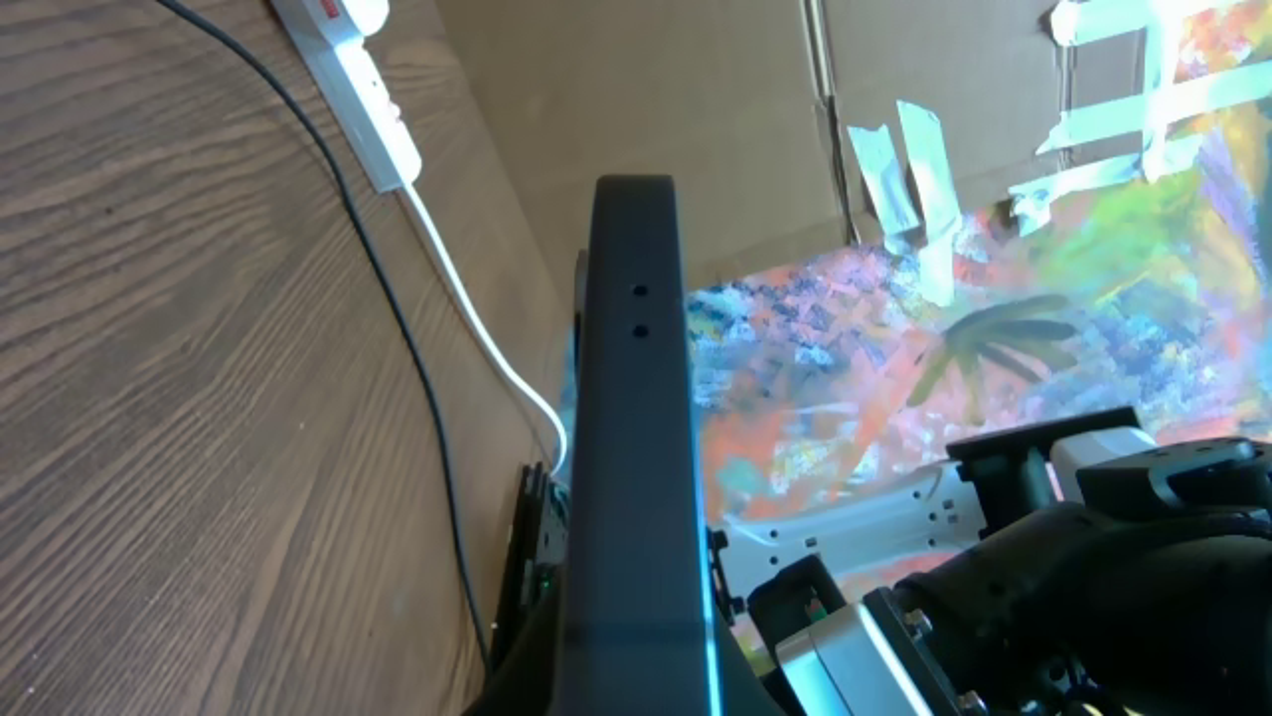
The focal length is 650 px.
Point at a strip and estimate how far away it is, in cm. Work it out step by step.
Pixel: (871, 140)
Edge pixels: (867, 129), (903, 231)
Size in the image = sqrt((903 - 867)^2 + (231 - 129)^2) = 108 px
True size ≈ 16.1 cm
Distance from the camera = focal length * true size / size in the image = 650 * 16.1 / 108 = 96.9 cm
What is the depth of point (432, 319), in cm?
51.8
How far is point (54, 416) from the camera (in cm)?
21.3
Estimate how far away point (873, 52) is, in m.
0.827
